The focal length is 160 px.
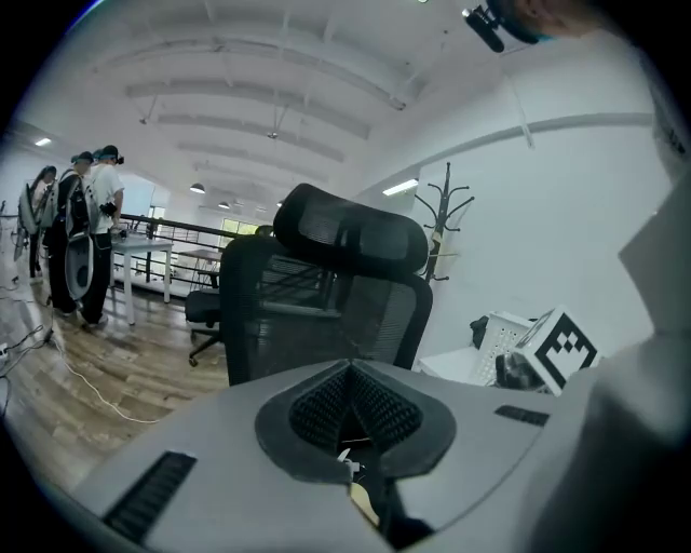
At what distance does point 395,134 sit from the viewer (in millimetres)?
1913

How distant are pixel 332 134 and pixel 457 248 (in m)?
3.956

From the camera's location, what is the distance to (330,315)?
14.90 inches

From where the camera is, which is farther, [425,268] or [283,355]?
[425,268]

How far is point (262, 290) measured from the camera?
305 mm

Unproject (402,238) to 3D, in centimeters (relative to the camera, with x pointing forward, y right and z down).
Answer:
(39.8, 12.7, -10.0)

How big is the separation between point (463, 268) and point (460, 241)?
0.198 m

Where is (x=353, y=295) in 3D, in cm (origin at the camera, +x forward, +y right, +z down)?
(39.9, 0.5, 4.4)

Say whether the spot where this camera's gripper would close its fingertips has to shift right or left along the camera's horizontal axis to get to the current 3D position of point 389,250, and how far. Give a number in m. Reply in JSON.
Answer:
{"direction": "right", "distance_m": 0.084}

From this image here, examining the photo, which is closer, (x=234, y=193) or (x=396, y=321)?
(x=396, y=321)

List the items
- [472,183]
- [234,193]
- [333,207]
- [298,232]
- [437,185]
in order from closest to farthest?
[298,232] < [333,207] < [472,183] < [437,185] < [234,193]

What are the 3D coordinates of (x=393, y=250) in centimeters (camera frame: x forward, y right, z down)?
(39.6, 10.4, -6.8)

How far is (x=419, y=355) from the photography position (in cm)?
113.1

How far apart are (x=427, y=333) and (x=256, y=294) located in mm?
1182

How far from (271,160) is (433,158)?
5.300 m

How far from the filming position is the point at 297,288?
1.121 feet

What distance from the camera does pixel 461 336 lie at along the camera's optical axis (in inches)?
34.87

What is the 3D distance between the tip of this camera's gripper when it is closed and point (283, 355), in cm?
28.1

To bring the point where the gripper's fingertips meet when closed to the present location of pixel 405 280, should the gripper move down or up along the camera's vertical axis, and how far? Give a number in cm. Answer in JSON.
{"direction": "up", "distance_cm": 4.6}

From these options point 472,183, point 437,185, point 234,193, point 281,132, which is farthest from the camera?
point 234,193

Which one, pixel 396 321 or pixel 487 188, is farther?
pixel 487 188

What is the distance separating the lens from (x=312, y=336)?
353 millimetres

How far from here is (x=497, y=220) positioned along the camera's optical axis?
78.0 cm

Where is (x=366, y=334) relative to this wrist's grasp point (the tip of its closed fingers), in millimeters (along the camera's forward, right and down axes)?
(307, 31, 96)

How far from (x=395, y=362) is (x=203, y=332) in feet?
5.497

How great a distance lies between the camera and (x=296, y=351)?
33.1 cm

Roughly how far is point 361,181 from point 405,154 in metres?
1.191
